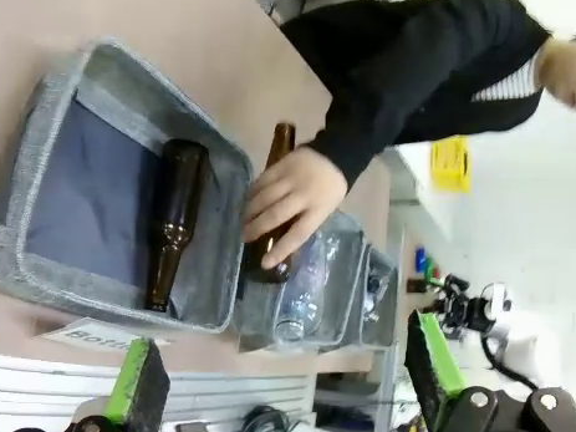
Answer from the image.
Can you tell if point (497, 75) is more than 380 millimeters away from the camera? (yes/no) yes
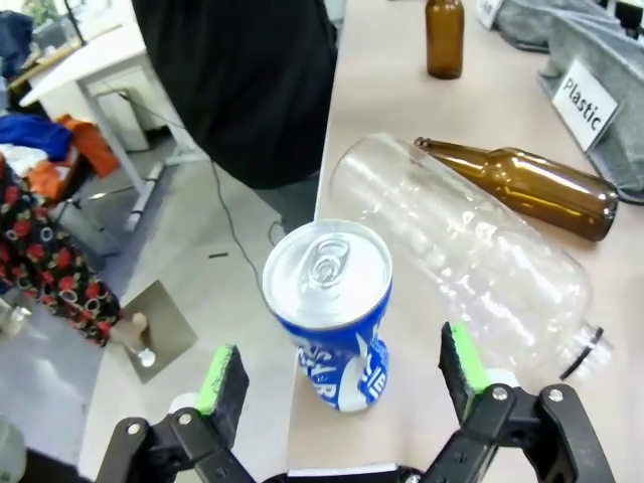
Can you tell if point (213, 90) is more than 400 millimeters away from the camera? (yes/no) yes
